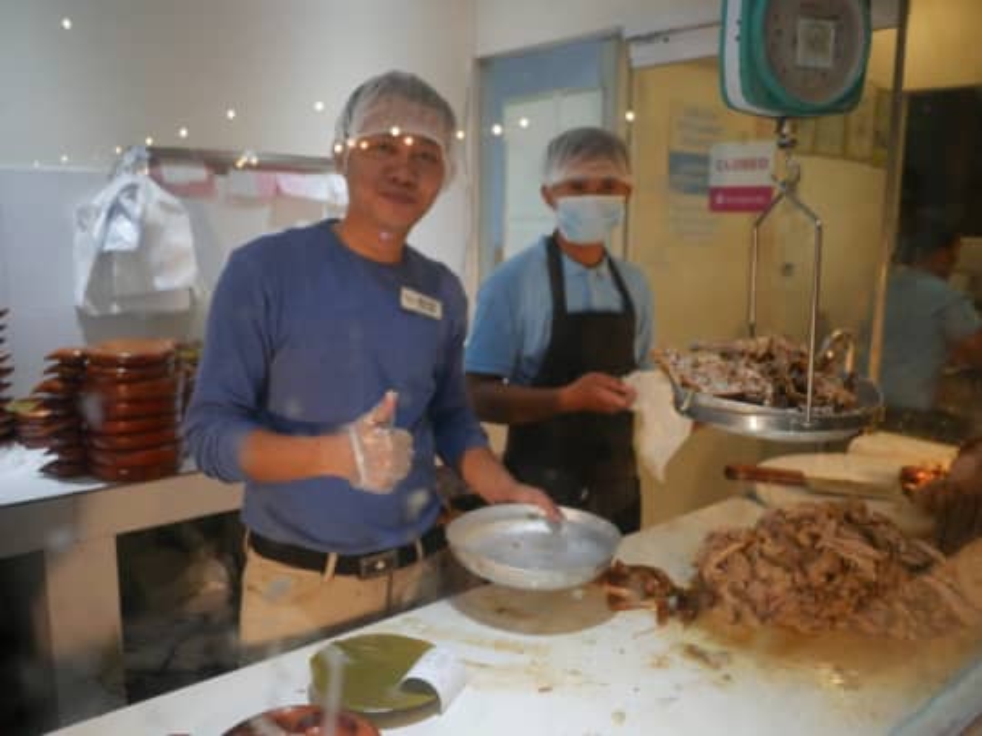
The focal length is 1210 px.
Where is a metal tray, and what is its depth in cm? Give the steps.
Position in the image: (781, 417)
Edge pixels: (675, 407), (877, 418)
Apparent size = √((877 - 675)² + (418 - 407)²) = 202 px
Actual size ≈ 26.9 cm
Depth = focal length × actual size / apparent size = 1210 × 26.9 / 202 = 161.1 cm
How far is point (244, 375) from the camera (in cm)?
160.9
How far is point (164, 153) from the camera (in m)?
2.169
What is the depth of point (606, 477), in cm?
232.2
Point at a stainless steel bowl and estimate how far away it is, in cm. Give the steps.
Position in the image: (533, 546)
Edge pixels: (448, 540), (615, 551)
Apparent size = √((615 - 448)² + (551 - 540)²) = 167 px
Actual size ≈ 24.0 cm
Depth = focal length × actual size / apparent size = 1210 × 24.0 / 167 = 173.9 cm
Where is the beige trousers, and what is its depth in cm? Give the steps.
Position in the image: (331, 600)
Edge pixels: (239, 616), (475, 578)
Apparent size = √((475 - 239)² + (616 - 578)²) = 239 px
Actual size ≈ 34.3 cm
Depth = focal length × actual size / apparent size = 1210 × 34.3 / 239 = 173.7 cm
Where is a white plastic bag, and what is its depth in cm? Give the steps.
Position in the image: (133, 249)
Edge pixels: (131, 171), (135, 311)
Apparent size = √((135 - 131)² + (311 - 171)²) = 140 px
Actual size ≈ 26.6 cm
Depth = focal length × actual size / apparent size = 1210 × 26.6 / 140 = 229.9 cm
